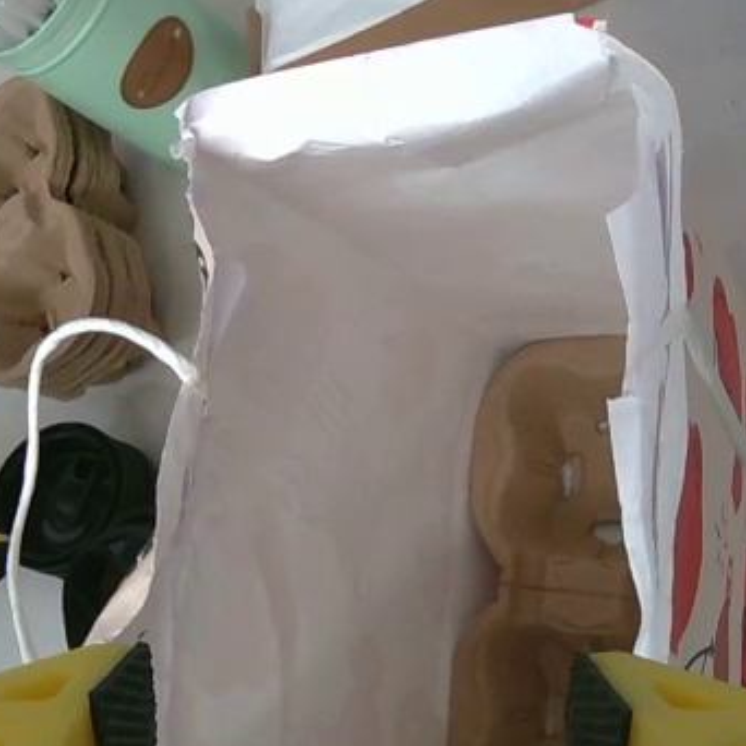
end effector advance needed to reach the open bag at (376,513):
7.7 inches.
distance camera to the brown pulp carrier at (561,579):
13.7 inches.
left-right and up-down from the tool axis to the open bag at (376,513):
0.3 inches to the right; 4.6 inches down.
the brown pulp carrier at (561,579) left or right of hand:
Right.
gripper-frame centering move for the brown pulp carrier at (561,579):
3.3 inches to the right; 6.2 inches down.
